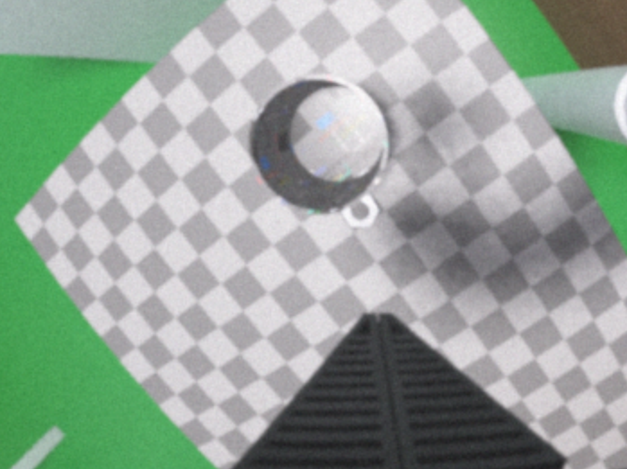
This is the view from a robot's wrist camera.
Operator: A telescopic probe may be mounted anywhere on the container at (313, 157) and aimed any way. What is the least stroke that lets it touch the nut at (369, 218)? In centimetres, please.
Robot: Around 1 centimetre.
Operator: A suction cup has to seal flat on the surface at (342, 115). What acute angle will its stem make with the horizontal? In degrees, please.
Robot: Around 90 degrees.
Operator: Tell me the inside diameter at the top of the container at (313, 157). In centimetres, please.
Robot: Around 10 centimetres.
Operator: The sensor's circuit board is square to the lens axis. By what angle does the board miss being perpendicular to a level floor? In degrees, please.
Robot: Around 71 degrees.
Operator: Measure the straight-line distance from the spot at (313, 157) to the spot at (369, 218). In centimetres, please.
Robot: Around 8 centimetres.
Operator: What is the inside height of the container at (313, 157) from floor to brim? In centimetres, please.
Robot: Around 12 centimetres.
